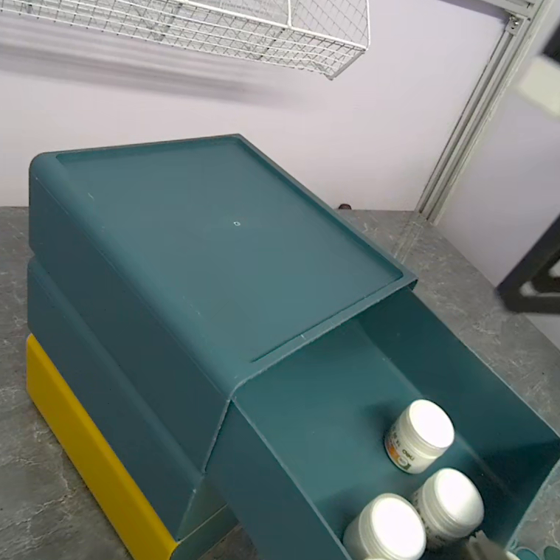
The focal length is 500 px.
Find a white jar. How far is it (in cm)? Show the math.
Location: (422, 432)
Opposite edges: (392, 459), (444, 413)
Size in pixels = √((444 - 392)² + (459 - 413)²) = 69 px
Actual size ≈ 4.3 cm
Distance from the camera = focal length · actual size / size in pixels = 500 · 4.3 / 69 = 31.2 cm
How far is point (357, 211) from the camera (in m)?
0.938
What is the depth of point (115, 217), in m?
0.299
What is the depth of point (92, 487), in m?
0.387
